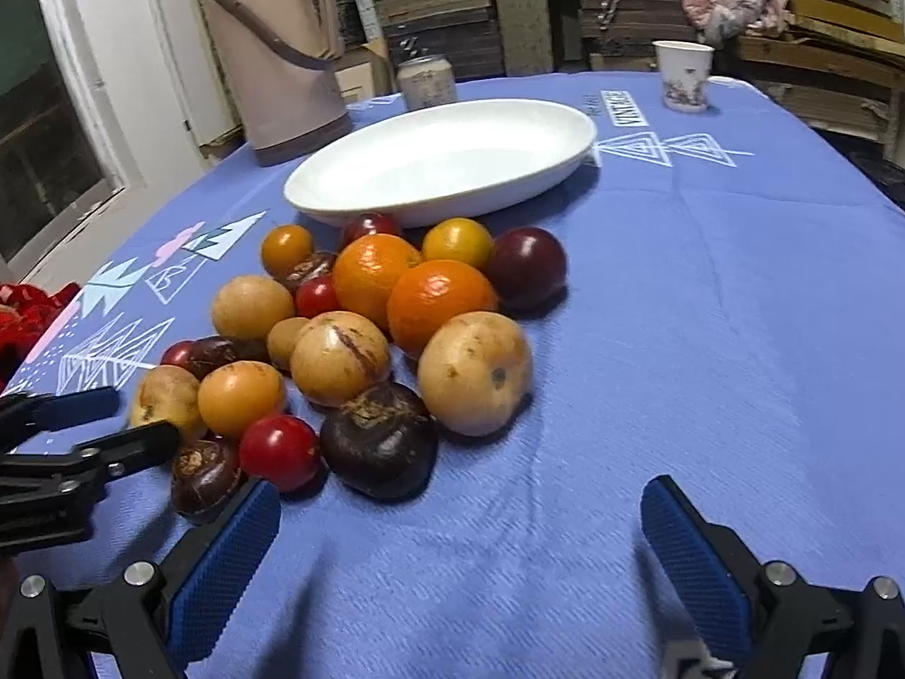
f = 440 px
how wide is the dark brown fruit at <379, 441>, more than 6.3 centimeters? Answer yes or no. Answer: no
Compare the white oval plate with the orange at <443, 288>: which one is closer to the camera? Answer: orange
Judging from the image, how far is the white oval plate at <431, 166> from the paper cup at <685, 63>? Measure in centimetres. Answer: 32.7
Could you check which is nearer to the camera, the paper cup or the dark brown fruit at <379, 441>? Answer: dark brown fruit
